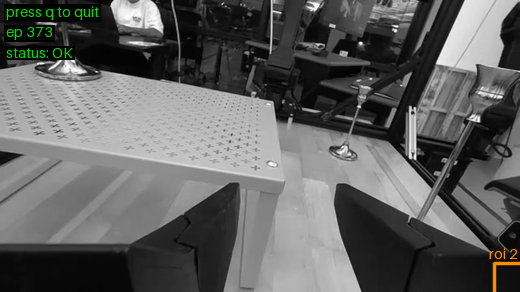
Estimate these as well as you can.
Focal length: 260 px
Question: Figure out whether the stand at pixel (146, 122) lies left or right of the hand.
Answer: left

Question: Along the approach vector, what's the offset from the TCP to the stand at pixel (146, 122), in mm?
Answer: 146 mm

